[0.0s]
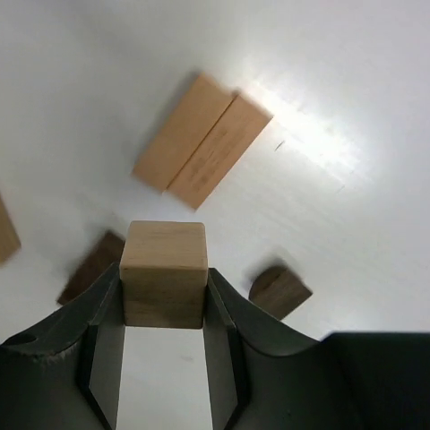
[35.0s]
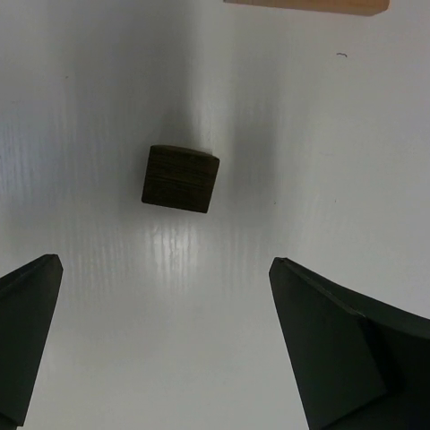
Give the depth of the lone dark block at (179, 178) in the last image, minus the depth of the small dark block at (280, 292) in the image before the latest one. -69 mm.
